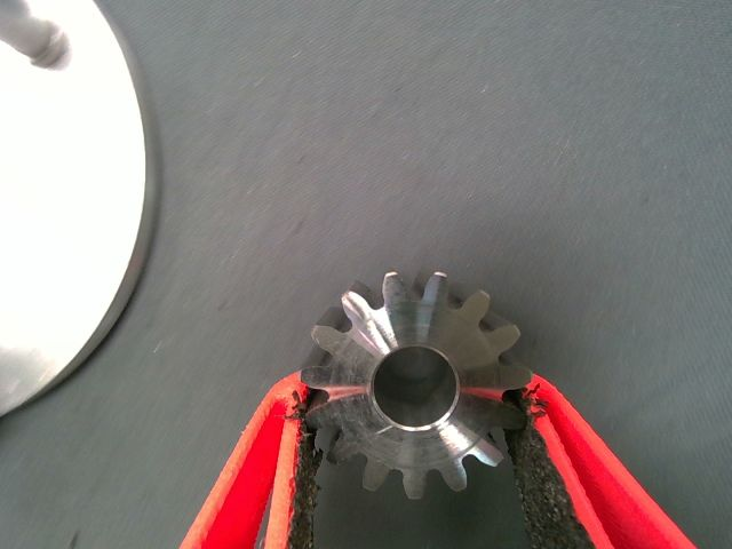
What depth does the camera see point (191,451) at?
A. 59 millimetres
B. 116 millimetres
-> B. 116 millimetres
What depth does the camera see point (645,157) at?
A. 399 millimetres
B. 761 millimetres
C. 110 millimetres
D. 210 millimetres
-> C. 110 millimetres
What depth does the camera see point (236,350) at?
A. 115 millimetres
B. 164 millimetres
-> A. 115 millimetres
What depth does the camera see point (378,453) at?
A. 209 millimetres
B. 128 millimetres
C. 342 millimetres
D. 78 millimetres
-> D. 78 millimetres
What depth does the camera see point (550,165) at?
A. 442 millimetres
B. 111 millimetres
C. 56 millimetres
D. 221 millimetres
-> B. 111 millimetres
